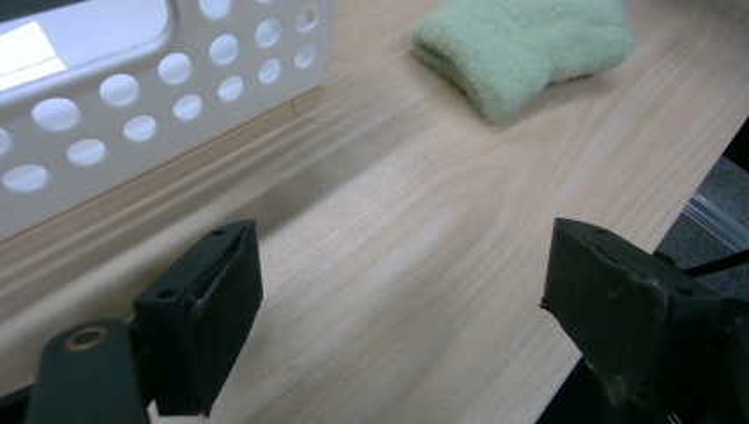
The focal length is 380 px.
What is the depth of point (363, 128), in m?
0.155
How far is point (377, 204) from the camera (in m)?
0.138
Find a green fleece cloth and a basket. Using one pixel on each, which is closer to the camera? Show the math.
Green fleece cloth: pixel (506, 46), depth ~ 16.6 cm
Basket: pixel (99, 121), depth ~ 9.9 cm
Compare the depths: 9.9 < 16.6
Closer: basket
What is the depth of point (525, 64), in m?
0.164
